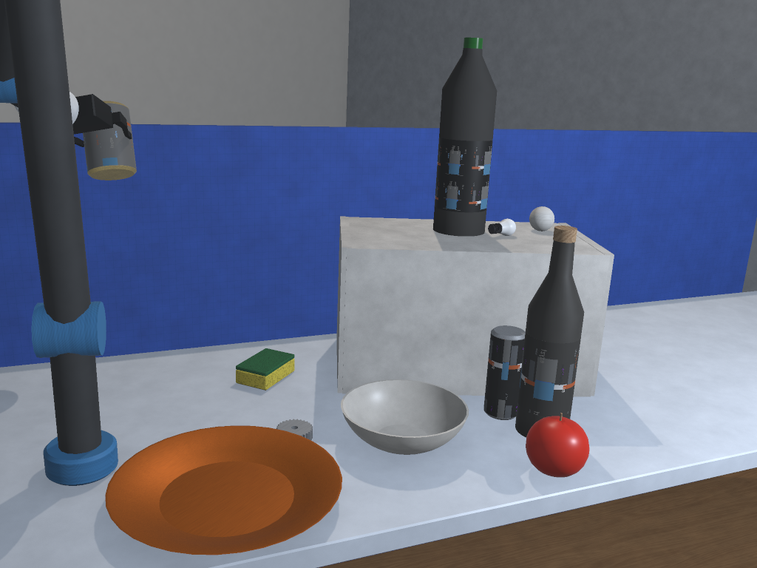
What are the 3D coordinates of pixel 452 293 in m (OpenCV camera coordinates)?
(0.114, 0.015, 1.091)

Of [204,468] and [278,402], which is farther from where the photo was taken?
[278,402]

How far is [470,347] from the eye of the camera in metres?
1.118

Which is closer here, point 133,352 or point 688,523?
point 133,352

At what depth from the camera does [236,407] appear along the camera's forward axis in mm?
1068

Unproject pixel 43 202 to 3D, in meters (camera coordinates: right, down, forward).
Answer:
(-0.353, -0.086, 0.751)

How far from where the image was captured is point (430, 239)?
1.143 meters

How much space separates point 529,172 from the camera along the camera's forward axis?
5.155 feet

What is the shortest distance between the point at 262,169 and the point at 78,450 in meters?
0.656

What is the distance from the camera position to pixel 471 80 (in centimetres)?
110.9

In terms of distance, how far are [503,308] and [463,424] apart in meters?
0.234

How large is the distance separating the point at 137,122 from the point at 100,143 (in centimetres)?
305.9

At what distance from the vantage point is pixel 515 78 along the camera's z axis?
4144 mm

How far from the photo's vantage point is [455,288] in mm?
1089

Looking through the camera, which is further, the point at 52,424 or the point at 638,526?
the point at 638,526

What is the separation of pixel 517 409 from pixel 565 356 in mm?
121

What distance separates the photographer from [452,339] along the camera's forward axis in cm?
111.2
